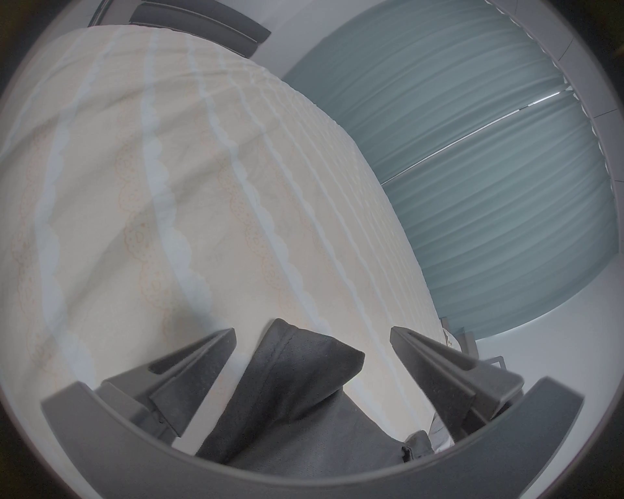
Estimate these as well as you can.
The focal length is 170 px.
| the spot at pixel (x=433, y=178) z distance from camera | 103.4 cm. |
| camera proximity the spot at pixel (x=215, y=305) vs the spot at pixel (x=426, y=197) | The spot at pixel (x=215, y=305). |
| the spot at pixel (x=283, y=122) depth (from camera) | 27.6 cm. |
| distance between the spot at pixel (x=167, y=294) and the spot at pixel (x=433, y=178) | 148.6 cm. |
| greater camera distance (the spot at pixel (x=167, y=294), the spot at pixel (x=247, y=207)) | The spot at pixel (x=247, y=207). |
| estimated depth of the spot at pixel (x=173, y=143) | 10.0 cm. |
